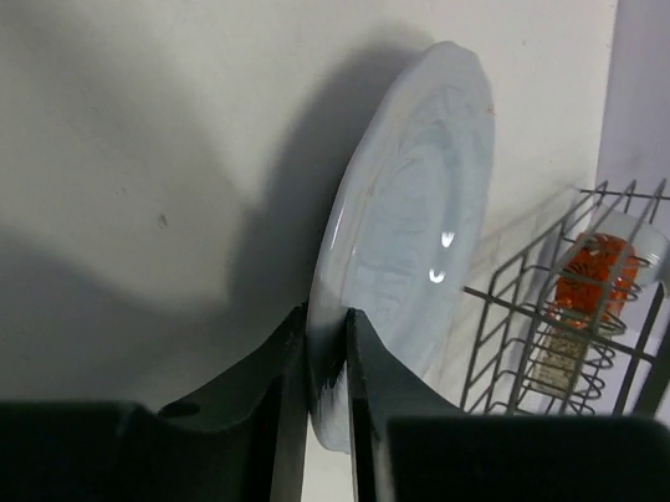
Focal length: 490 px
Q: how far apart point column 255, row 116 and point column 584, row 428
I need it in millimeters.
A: 111 mm
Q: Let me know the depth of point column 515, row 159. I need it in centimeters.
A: 31.3 cm
